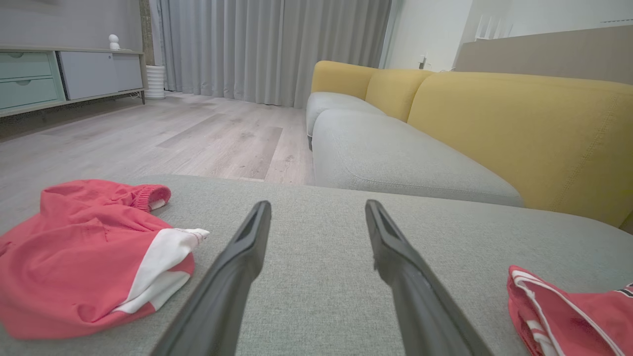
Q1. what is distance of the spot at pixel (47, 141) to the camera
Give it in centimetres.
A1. around 135.3 centimetres

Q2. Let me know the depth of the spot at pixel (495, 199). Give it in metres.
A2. around 0.660 metres

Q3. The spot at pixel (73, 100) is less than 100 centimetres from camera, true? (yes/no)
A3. no

